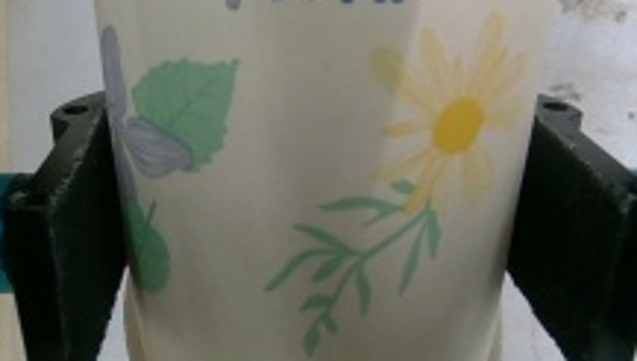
Tell me if the paper cup seen at column 327, row 95 is beyond 16 cm from the camera. Return a boolean.
False
What's the depth to pixel column 277, row 224, in centimeters? Digits only.
7.2
Of pixel column 444, row 68 and pixel column 632, row 83, which has the smaller depth?
pixel column 444, row 68
Need depth of pixel column 253, row 142 from the camera. I need it in centimeters. Digits only.
6.8
Report the depth value at pixel column 412, row 224. I need it in centimeters. Digits only.
7.5
Please report the distance between the lens and pixel column 318, row 174. I need it in centimeters. Digits only.
7.0
Checking: how far is pixel column 63, row 324 from my camera right now, in centimeters? Digits only.
7.1
Work out how far the paper cup seen at column 327, row 95 is from pixel column 632, row 83. I need it in centimeters. Digits only.
16.5
